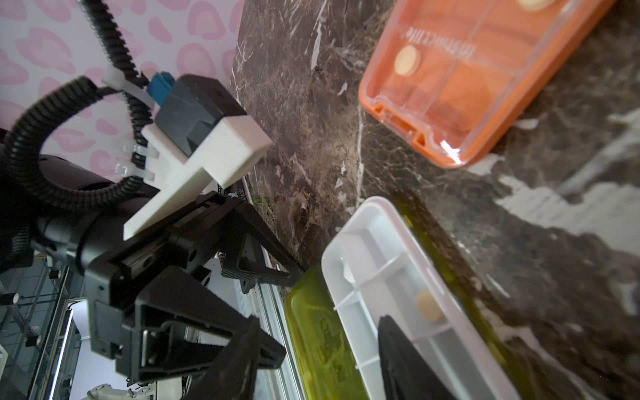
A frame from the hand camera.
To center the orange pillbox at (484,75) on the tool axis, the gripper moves 2.3 in to the right and 3.5 in up.
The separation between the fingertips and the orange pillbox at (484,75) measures 4.3 in.
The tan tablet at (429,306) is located 2.0 in from the end effector's fingertips.
